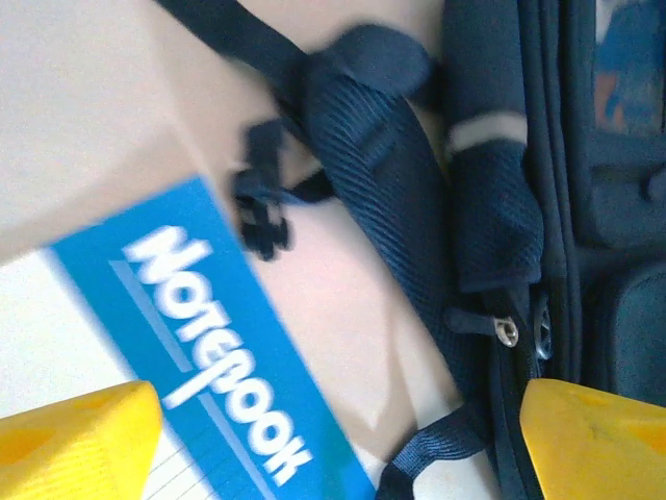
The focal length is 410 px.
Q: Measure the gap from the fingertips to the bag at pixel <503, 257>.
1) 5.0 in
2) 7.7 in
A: 1
